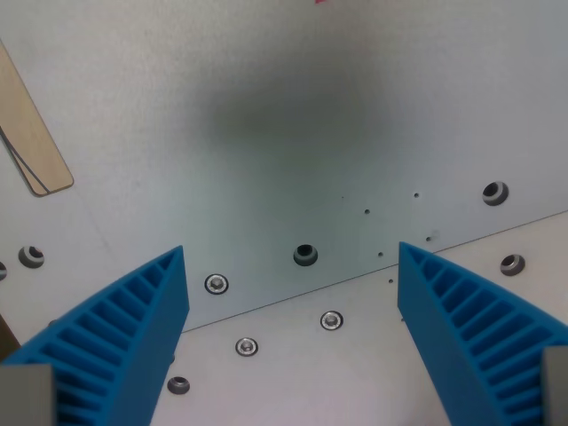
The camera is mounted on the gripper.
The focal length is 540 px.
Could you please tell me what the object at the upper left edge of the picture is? It is a flat, light brown strip that looks like wood.
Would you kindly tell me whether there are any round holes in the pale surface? Yes, there are several.
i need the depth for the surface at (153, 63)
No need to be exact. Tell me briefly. It's 34 centimeters away.
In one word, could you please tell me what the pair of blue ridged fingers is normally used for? Gripping
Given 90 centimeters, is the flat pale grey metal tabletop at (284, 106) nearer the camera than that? yes
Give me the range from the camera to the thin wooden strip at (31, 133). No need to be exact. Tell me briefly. The thin wooden strip at (31, 133) sits about 36 centimeters away.
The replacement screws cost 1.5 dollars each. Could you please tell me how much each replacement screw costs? Each replacement screw costs 1.5 dollars.
